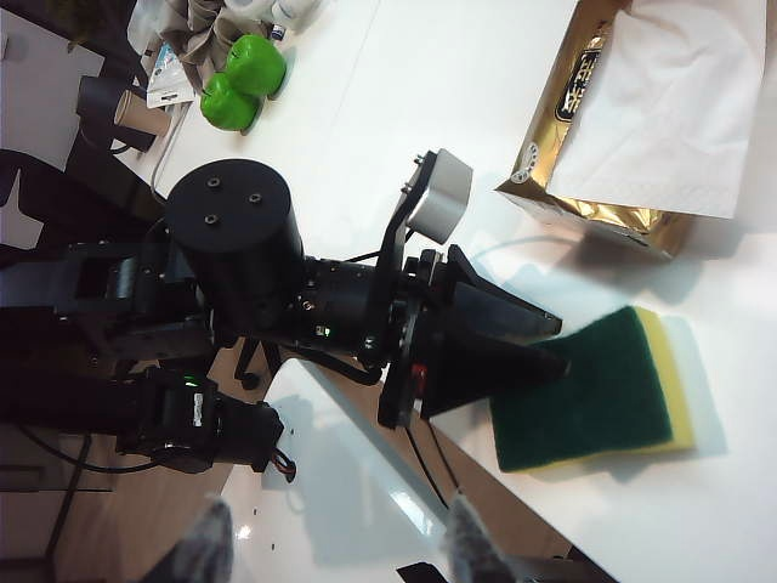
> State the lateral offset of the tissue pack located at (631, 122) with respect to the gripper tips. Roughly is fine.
right by 12 centimeters
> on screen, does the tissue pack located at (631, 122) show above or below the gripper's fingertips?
above
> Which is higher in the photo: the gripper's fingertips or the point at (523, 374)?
the point at (523, 374)
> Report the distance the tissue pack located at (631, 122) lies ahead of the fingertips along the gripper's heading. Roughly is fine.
around 22 centimeters
